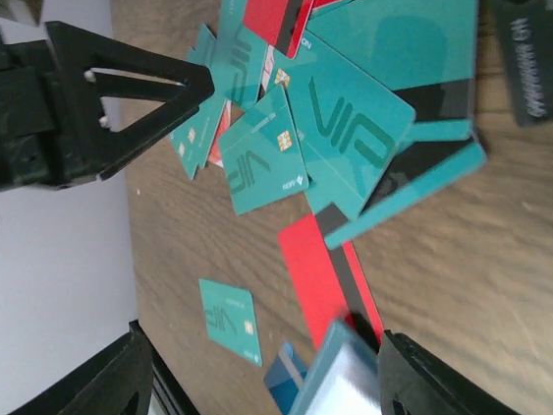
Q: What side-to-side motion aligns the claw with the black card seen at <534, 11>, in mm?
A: Right: 72mm.
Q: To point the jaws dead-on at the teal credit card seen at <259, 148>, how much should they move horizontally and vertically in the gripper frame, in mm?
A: Left: 3mm, up: 15mm.
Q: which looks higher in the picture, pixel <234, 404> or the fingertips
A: The fingertips.
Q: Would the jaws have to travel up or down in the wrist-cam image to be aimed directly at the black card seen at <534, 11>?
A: Up.
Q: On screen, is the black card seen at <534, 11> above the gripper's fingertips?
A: Yes.
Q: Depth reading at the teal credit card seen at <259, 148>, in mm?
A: 218mm.
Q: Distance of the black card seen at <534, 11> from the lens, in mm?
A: 102mm.
